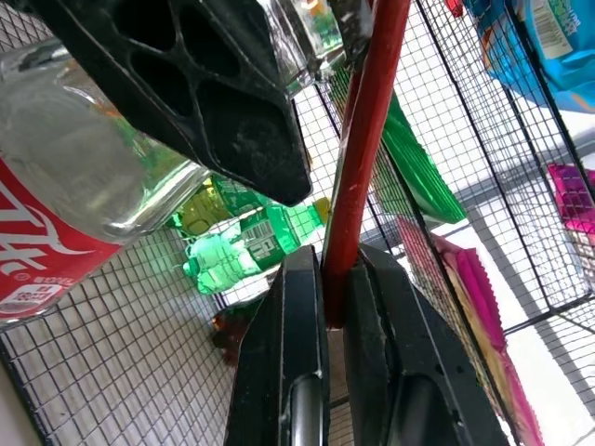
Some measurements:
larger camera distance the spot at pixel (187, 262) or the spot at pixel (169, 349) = the spot at pixel (187, 262)
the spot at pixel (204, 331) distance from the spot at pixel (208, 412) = 0.08 metres
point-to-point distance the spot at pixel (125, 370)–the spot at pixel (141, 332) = 0.04 metres
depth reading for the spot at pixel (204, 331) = 0.35 metres
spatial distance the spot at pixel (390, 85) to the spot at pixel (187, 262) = 0.33 metres
